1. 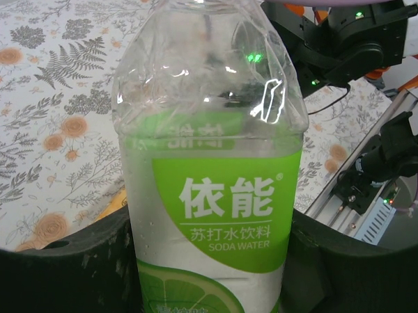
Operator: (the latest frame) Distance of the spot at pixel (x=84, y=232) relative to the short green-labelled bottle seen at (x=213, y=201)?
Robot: 0.046 m
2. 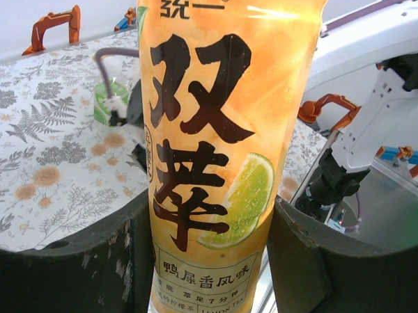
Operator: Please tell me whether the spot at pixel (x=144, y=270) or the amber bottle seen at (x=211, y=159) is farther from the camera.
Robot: the spot at pixel (x=144, y=270)
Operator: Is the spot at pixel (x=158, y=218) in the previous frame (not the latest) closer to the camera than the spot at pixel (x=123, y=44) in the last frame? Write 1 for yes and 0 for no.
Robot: 1
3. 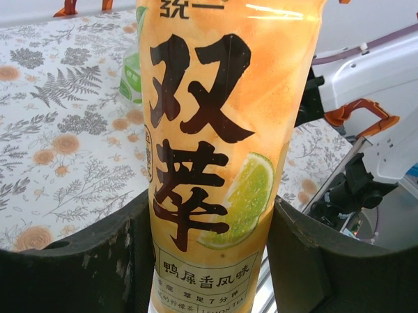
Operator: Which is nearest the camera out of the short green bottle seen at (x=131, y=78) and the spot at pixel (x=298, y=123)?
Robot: the spot at pixel (x=298, y=123)
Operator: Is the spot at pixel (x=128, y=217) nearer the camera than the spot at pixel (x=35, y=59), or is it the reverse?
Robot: the spot at pixel (x=128, y=217)
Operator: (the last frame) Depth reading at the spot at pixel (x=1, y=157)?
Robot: 0.424 m
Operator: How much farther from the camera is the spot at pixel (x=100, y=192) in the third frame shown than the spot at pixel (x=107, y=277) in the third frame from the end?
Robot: 0.372 m
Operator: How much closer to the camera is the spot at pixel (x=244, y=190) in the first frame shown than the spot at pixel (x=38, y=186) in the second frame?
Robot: 0.392 m
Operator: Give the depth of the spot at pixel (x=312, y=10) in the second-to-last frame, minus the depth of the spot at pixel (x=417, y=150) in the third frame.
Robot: -0.347 m
